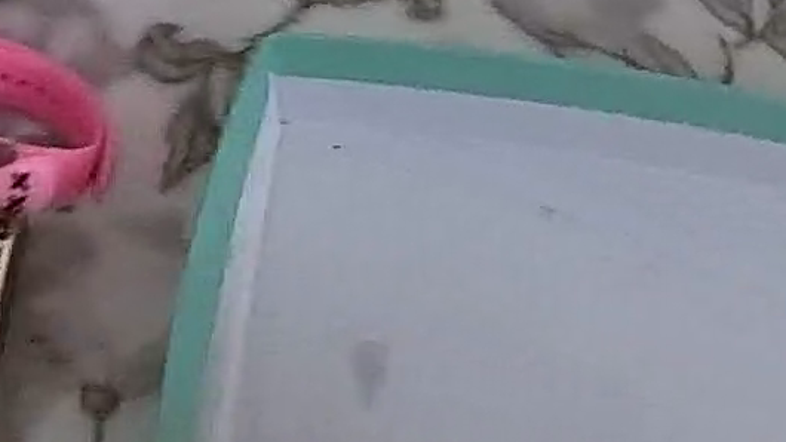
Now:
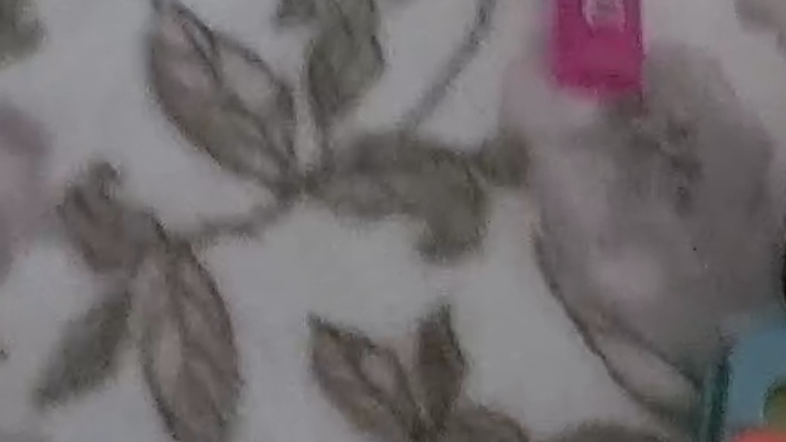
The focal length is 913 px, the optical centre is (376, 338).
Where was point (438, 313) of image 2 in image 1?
out of view
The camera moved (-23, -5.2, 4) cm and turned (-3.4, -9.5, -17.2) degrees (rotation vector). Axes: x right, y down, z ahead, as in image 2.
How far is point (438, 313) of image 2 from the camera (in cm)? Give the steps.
Match in image 1: out of view, so can't triangulate
Depth by eye ≈ 17.8 cm
